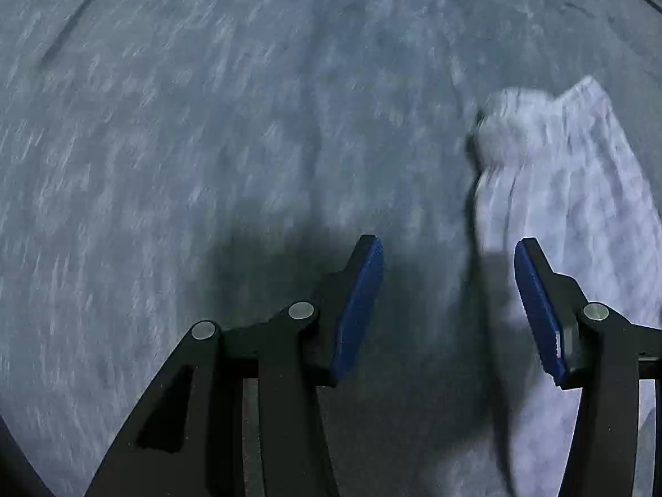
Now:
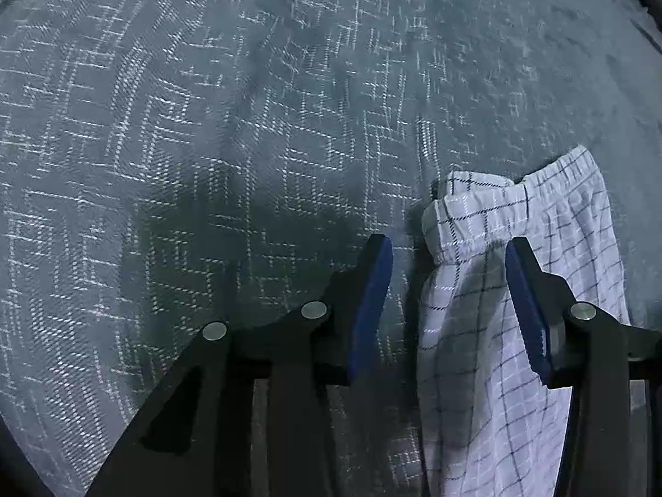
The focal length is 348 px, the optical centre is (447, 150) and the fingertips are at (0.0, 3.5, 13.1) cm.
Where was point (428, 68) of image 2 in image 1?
[448, 24]
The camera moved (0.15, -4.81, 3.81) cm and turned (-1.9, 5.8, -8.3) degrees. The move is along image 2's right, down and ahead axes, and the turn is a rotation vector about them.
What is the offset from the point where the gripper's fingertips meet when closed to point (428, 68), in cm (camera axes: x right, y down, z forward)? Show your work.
In image 1: (448, 24)
Lens distortion: small
Without the rotation = (448, 24) rotated by (1.9, -5.8, 8.3) degrees = (432, 9)
Parallax in y = 9 - 68 = -59 px
Pixels from centre = 9 - 150 = -141 px
Depth = (focal length * move down - pixels from centre * move ahead) / parallax = (348 * (-4.81) - (-141) * 3.81) / (-59) = (-1673.88 - (-537.21)) / (-59) = -1136.67 / (-59) = 19.3 cm
Right of the camera = (x - centre x) * depth / focal length = (428 - 447) * 19.3 / 348 = -1.1 cm
Down from the camera = (y - centre y) * depth / focal length = (68 - 150) * 19.3 / 348 = -4.5 cm
From the fingertips = (right, down, depth) - fingertips = (-1.1, -4.5, 19.3) - (0.0, 3.5, 13.1) = (-1.1, -8.0, 6.2) cm
Would closing now pinch that exact spot? no
